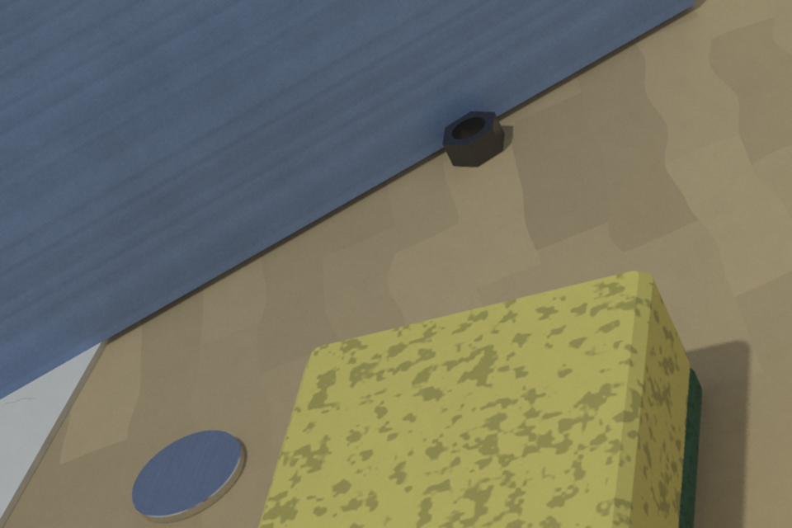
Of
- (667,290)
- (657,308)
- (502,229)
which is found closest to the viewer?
(657,308)

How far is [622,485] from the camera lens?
1.094ft

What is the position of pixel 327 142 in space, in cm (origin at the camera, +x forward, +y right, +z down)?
(49.1, -1.6, -2.9)

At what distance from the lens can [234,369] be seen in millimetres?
465

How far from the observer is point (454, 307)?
0.448 meters

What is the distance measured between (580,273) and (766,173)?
45 mm

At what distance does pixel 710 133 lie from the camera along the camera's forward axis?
460 mm

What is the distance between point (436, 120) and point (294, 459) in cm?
14.4

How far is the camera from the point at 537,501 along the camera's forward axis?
0.338m

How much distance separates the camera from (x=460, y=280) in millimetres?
456

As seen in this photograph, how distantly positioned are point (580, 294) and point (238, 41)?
5.13 inches

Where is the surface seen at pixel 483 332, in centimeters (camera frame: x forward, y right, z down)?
(38.1, 1.6, 1.3)

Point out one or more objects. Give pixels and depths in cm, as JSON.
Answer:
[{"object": "nut", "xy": [473, 139], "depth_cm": 48.7}]

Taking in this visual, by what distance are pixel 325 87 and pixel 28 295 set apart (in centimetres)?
8.4

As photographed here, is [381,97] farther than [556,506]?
Yes

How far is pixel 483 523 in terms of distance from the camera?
339 mm

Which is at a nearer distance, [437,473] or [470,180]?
[437,473]

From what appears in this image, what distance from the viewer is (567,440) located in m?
0.347
